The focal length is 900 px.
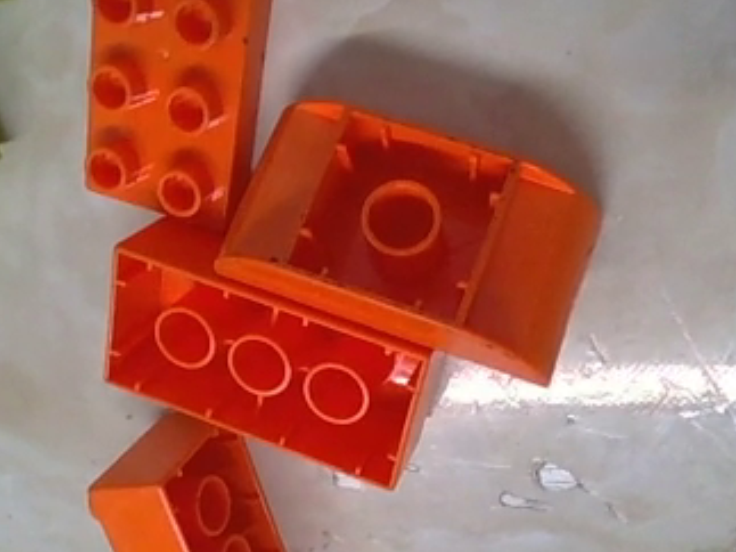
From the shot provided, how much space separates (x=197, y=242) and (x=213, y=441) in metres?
0.050

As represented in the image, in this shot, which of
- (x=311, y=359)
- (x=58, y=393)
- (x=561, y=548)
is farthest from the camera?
(x=58, y=393)

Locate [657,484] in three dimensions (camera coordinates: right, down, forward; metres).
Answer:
(0.059, 0.042, 0.179)

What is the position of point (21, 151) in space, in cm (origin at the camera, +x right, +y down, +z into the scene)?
(-7.5, -2.7, 19.9)

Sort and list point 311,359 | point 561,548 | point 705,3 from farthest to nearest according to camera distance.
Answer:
point 561,548 → point 311,359 → point 705,3

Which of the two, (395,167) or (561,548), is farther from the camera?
(561,548)

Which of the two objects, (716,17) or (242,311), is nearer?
(716,17)

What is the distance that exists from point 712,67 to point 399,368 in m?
0.075

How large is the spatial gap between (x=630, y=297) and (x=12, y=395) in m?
0.153

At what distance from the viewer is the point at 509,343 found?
0.468 ft

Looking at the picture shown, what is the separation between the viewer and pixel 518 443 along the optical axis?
0.185 m

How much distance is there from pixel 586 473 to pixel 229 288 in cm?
8.2

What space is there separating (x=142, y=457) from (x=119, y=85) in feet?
0.256

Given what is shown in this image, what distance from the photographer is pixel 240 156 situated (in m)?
0.174

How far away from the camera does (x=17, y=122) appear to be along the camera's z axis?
19.6 centimetres

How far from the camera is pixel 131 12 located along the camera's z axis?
0.529 ft

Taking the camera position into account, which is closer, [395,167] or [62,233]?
[395,167]

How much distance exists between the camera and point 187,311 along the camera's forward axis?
6.82 inches

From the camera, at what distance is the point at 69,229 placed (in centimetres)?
20.2

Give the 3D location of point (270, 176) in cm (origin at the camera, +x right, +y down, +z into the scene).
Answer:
(-1.7, -1.7, 15.6)

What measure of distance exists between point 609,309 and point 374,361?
0.046 metres

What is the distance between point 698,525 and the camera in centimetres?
17.9

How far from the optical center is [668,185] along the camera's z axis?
15.6 centimetres
